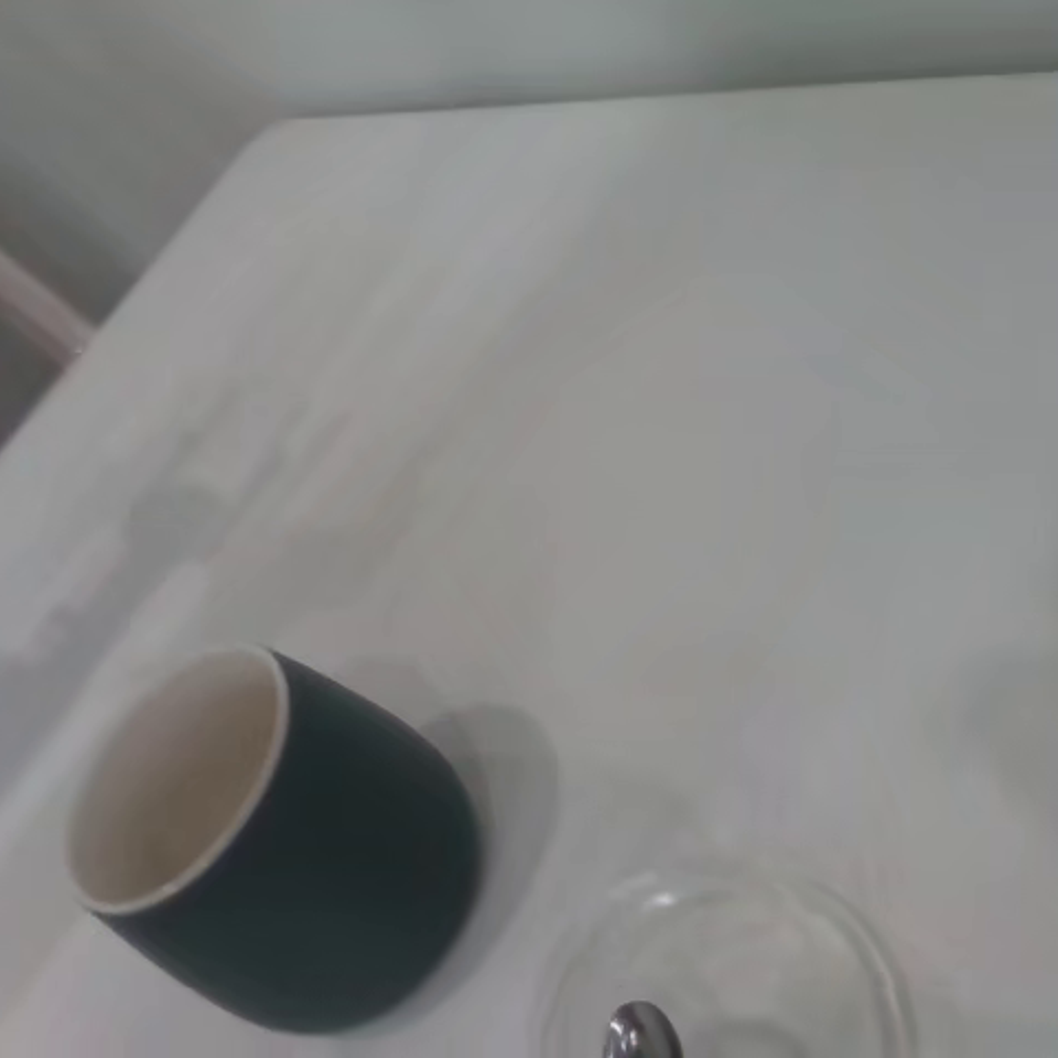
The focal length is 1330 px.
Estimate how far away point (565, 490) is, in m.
0.44
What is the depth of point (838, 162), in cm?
44.9
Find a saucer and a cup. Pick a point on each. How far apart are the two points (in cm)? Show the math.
Saucer: at (765, 929), depth ≈ 30.6 cm
Cup: at (270, 838), depth ≈ 31.5 cm
Difference across the image ≈ 11.6 cm
Depth difference = 31.5 - 30.6 = 0.9 cm
Distance = √(difference across the image² + depth difference²) = √(11.6² + 0.9²) = 11.6 cm
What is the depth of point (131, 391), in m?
0.71
